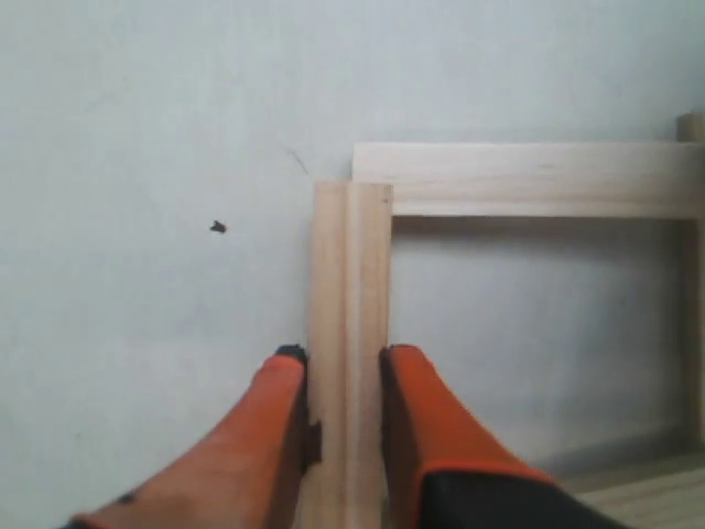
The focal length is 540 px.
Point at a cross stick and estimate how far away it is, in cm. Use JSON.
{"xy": [530, 180], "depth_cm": 12.4}
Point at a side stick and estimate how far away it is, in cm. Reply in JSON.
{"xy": [350, 254], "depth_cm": 11.1}
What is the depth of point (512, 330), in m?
0.142
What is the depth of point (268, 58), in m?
0.136
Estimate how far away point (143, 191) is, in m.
0.138
